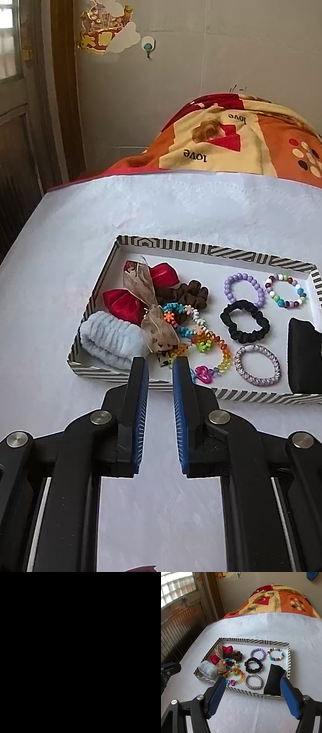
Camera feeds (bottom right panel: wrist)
Which one is farther, camera-wise: the spot at pixel (x=244, y=652) or the orange patterned blanket seen at (x=280, y=602)?
orange patterned blanket seen at (x=280, y=602)
How far away does the spot at pixel (x=190, y=598) sit from the point where this was shot? (in inches) Digits only.
21.7
How far is the spot at pixel (x=243, y=662) from me, looking through this camera? (in inches) Digits only.
14.8
The spot at pixel (x=255, y=633) or the spot at pixel (x=288, y=729): which one is farther away from the camera?
spot at pixel (x=255, y=633)
Give me the depth of the spot at pixel (x=193, y=582). (in inches) Digits only.
20.9
What is the distance between the camera and the spot at pixel (x=296, y=708)? (in inches) Digits only.
2.4
